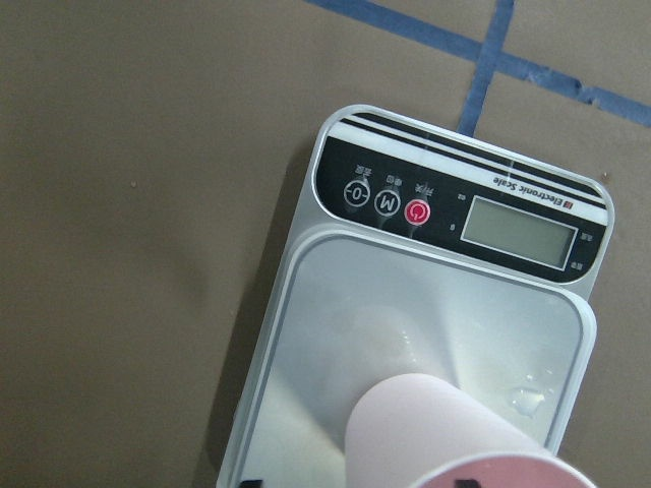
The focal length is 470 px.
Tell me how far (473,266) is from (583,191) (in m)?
0.068

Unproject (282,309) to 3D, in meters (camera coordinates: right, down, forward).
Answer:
(-0.019, 0.027, 0.203)

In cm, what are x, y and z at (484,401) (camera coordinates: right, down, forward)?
(7.3, 7.1, 21.7)

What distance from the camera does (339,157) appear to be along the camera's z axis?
0.692ft

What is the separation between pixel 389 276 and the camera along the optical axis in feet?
0.680

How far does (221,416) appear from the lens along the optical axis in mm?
238

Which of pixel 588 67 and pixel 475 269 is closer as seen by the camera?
pixel 475 269

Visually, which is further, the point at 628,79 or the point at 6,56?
the point at 628,79

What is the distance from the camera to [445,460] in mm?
138

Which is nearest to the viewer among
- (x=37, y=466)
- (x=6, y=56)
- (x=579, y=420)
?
(x=6, y=56)

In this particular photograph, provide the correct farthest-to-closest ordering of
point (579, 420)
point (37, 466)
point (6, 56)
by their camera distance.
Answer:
point (579, 420) → point (37, 466) → point (6, 56)

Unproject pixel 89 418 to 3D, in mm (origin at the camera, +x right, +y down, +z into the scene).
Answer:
(-116, 84, 231)

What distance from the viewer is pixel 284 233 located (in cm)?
23.0

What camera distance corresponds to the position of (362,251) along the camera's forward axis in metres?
0.205

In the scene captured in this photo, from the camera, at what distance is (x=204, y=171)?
223 mm

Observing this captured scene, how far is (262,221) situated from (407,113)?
87 millimetres

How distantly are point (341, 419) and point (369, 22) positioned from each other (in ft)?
0.602

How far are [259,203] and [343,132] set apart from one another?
0.173ft

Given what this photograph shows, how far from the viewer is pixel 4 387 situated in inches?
8.87

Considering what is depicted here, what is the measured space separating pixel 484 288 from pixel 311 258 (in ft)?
0.259

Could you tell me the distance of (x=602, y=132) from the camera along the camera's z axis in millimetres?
239
